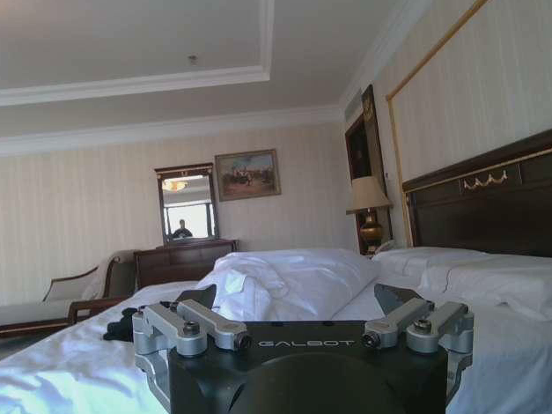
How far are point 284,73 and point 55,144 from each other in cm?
314.7

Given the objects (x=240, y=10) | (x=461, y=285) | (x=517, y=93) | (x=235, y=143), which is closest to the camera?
(x=461, y=285)

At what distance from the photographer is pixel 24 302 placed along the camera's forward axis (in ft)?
14.20

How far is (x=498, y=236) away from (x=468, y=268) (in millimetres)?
571

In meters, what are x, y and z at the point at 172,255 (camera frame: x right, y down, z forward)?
(-1.197, 0.565, 3.994)

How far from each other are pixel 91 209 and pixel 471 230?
4.29 metres

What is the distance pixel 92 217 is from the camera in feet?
14.63

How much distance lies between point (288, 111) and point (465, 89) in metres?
2.88

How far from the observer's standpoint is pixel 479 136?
1.95 meters

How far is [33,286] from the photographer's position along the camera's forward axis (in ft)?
14.28

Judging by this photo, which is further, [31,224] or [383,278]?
[31,224]

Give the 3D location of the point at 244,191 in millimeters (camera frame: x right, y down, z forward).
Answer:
(-415, -201, 4566)

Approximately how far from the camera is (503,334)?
2.998 feet

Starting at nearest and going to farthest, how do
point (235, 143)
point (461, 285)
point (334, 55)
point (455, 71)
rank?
point (461, 285)
point (455, 71)
point (334, 55)
point (235, 143)

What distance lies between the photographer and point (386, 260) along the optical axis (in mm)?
2362

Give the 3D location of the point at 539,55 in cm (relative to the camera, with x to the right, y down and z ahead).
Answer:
(114.5, -65.7, 150.6)

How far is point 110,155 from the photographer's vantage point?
4530mm

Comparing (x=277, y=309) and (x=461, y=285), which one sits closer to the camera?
(x=277, y=309)

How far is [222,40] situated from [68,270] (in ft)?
11.22

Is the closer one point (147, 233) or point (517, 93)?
point (517, 93)

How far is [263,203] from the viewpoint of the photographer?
15.010 feet

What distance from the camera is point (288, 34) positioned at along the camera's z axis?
9.523 feet

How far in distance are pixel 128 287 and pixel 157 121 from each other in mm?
2123
